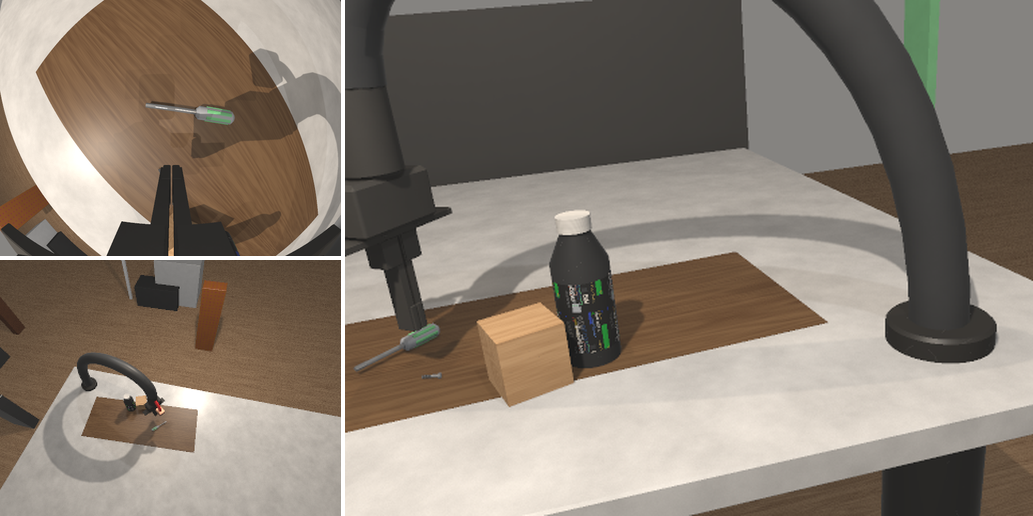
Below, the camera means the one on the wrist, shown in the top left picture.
viewer distance to point (121, 130) - 150 millimeters
3D dist the screwdriver at (200, 113) to point (227, 151) - 57 millimeters
range to the screwdriver at (200, 113) - 135 millimeters
camera depth of point (227, 151) - 153 millimeters
point (217, 111)-point (245, 189) closer to camera - point (217, 111)
lens-to-point (167, 132) distance - 151 millimeters
